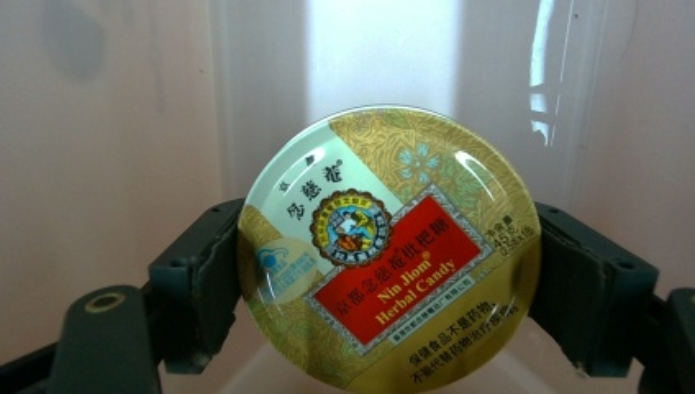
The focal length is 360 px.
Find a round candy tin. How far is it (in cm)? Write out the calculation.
Location: (389, 227)
Edges: (240, 249), (538, 249)
Size in the image = 538 - 240 = 298 px
True size ≈ 6.1 cm
Depth = focal length · true size / size in the image = 360 · 6.1 / 298 = 7.4 cm
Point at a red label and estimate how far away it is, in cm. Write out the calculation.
Location: (372, 293)
Edges: (341, 322), (454, 223)
Size in the image = √((454 - 341)² + (322 - 223)²) = 150 px
True size ≈ 3.1 cm
Depth = focal length · true size / size in the image = 360 · 3.1 / 150 = 7.4 cm
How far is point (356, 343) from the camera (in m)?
0.07
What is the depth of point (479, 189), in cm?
6.7
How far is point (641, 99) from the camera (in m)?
0.13
